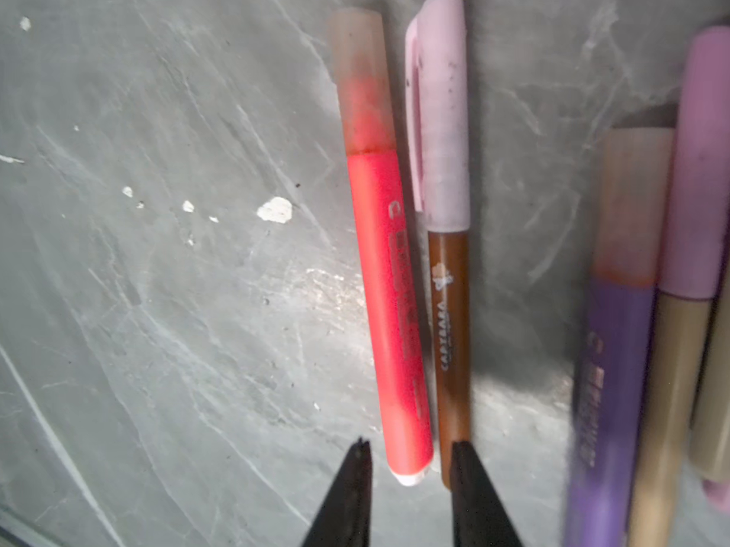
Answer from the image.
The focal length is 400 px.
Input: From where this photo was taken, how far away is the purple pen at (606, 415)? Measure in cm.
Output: 10.7 cm
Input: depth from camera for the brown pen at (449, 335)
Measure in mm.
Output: 117 mm
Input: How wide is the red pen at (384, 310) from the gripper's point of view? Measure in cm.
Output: 1.5 cm
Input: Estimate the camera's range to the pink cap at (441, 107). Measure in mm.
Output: 105 mm
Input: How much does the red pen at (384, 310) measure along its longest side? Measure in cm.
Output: 13.5 cm
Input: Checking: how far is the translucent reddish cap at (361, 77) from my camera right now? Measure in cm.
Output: 11.0 cm
